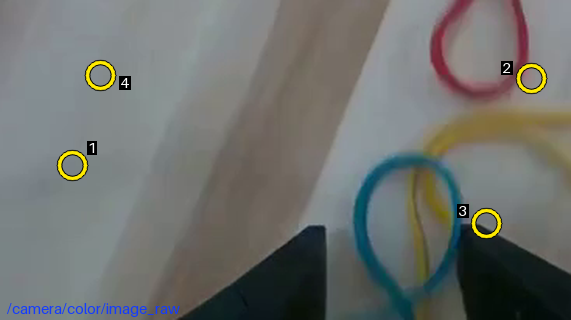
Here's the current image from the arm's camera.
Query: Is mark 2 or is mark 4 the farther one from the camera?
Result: Mark 4.
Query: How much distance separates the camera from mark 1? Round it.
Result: Approx. 0.14m.
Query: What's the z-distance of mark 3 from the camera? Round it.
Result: Approx. 0.10m.
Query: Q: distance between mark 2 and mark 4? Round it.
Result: Approx. 0.11m.
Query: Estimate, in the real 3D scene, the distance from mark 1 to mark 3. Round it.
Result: Approx. 0.11m.
